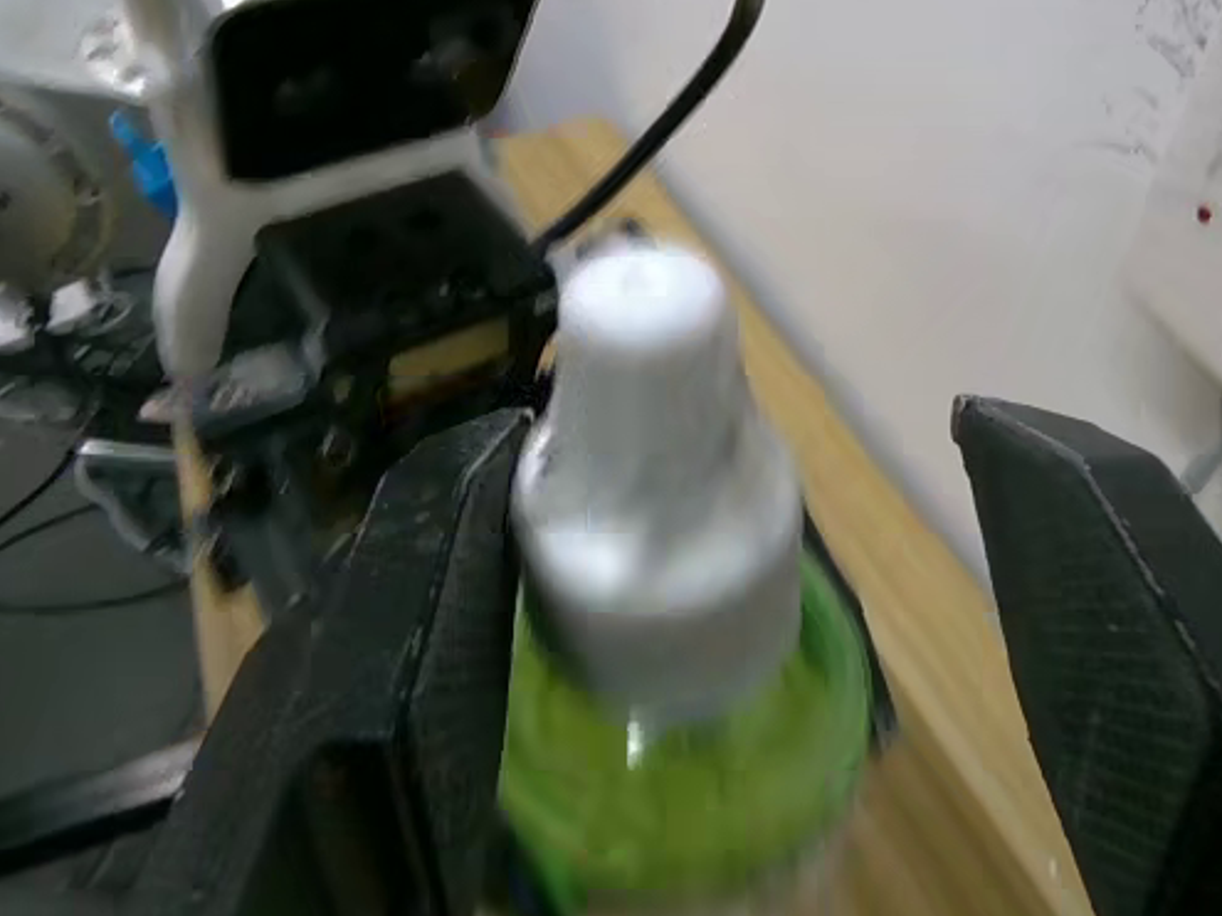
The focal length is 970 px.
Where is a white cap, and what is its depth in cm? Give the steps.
Pixel: (657, 509)
Endpoints: (514, 517), (787, 457)
Size in pixels = √((787 − 514)² + (517 − 457)²) = 280 px
Physical size ≈ 2.5 cm
Distance from the camera = focal length × physical size / size in pixels = 970 × 2.5 / 280 = 8.7 cm
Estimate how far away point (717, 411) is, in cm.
7.8
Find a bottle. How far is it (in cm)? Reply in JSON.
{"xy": [685, 754], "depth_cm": 9.8}
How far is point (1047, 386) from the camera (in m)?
0.321
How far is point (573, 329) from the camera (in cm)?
7.5
